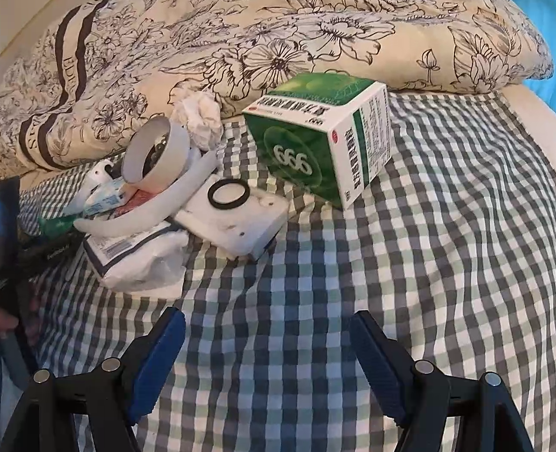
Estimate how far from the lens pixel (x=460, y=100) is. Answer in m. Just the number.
0.265
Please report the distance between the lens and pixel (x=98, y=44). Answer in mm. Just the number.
434
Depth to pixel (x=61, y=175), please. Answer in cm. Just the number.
38.2
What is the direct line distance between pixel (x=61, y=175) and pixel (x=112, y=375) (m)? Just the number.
0.514
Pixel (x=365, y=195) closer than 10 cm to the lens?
no
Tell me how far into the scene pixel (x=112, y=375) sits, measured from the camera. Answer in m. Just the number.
0.057
